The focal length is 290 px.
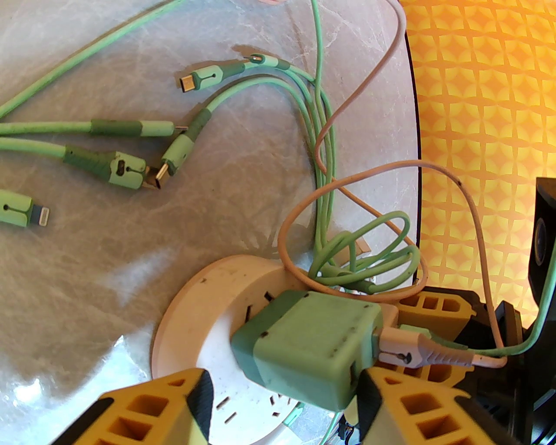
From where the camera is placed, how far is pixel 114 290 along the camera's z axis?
0.307 ft

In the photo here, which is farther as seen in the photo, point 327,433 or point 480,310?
point 327,433

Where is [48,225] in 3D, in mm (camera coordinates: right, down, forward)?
(-73, -2, 71)

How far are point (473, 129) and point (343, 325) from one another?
0.548m

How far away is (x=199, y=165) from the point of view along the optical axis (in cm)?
11.8

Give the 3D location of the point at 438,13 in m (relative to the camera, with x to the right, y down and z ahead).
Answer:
(0.331, -0.443, 0.372)

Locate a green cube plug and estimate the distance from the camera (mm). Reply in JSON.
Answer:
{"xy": [308, 347], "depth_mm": 88}

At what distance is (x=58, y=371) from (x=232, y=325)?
0.074 metres

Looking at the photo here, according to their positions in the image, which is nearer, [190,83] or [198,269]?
[190,83]

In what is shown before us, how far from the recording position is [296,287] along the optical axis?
13.4 cm

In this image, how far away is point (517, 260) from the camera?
44.7 centimetres

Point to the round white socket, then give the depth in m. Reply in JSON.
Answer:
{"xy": [186, 312], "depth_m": 0.106}

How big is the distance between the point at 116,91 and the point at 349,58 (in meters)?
0.212

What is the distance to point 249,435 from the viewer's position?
123mm

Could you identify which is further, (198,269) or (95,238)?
(198,269)

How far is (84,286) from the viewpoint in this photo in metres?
0.084

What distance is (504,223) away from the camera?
0.451m

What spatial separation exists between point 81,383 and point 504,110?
2.169 feet

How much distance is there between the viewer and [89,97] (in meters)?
0.074
